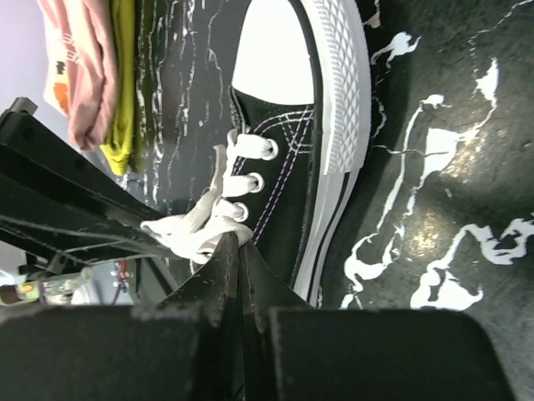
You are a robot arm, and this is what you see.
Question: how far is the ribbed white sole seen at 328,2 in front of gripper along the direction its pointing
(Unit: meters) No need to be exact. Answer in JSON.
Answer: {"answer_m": 0.07}

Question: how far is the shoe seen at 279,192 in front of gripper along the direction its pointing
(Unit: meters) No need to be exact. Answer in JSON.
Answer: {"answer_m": 0.03}

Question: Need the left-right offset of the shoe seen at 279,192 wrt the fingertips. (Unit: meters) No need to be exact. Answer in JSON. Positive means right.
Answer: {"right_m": 0.02}

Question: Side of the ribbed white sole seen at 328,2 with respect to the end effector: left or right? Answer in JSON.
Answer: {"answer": "right"}

